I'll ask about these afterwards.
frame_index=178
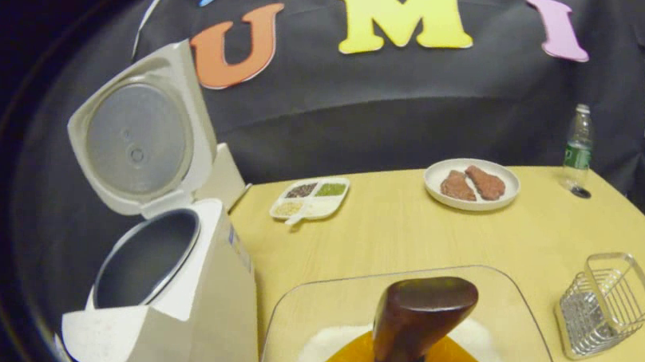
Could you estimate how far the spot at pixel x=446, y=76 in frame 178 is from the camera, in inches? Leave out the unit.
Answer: 22.8
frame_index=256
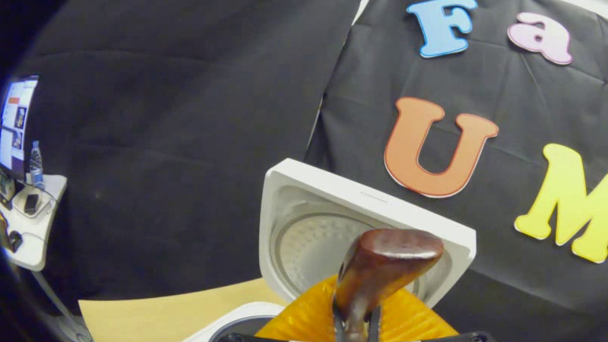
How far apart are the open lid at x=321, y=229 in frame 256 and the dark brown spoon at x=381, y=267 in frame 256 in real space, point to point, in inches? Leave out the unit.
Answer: 6.6
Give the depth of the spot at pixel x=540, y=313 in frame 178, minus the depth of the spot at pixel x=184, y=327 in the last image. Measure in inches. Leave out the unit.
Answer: -7.8
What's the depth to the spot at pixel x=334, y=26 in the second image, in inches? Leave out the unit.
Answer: 26.7
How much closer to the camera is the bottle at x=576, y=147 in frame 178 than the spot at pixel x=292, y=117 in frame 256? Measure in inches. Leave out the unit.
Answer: 15.7
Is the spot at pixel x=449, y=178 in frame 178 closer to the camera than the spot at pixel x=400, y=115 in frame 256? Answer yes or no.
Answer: yes
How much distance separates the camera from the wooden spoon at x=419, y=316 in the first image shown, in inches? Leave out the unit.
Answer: 2.3
